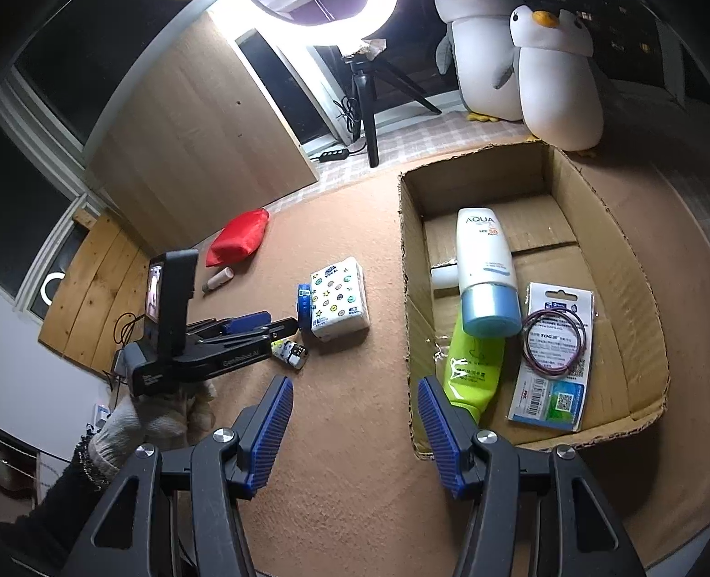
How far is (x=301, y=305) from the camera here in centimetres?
27.0

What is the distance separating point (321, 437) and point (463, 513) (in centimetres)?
14.0

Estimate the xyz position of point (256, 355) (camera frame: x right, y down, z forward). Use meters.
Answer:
(-0.082, 0.055, 0.218)

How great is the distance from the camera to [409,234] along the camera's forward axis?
9.24 inches

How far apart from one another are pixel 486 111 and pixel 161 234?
31.30 inches

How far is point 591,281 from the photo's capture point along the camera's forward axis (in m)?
0.179

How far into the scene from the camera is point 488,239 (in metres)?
0.212

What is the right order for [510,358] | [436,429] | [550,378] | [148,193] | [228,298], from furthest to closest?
[148,193]
[228,298]
[510,358]
[550,378]
[436,429]

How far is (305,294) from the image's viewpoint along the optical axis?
0.273 meters

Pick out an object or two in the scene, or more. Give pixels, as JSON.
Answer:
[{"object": "cardboard box", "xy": [644, 284]}]

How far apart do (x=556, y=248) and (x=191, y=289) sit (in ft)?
1.033

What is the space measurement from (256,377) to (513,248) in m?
0.306

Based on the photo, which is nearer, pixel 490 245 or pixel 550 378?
pixel 550 378

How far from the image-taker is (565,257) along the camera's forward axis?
0.202m

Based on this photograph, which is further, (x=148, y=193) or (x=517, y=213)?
(x=148, y=193)

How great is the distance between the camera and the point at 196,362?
179mm

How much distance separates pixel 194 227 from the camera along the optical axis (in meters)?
0.597

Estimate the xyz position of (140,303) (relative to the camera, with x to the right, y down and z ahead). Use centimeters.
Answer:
(-64.3, 3.1, 66.2)
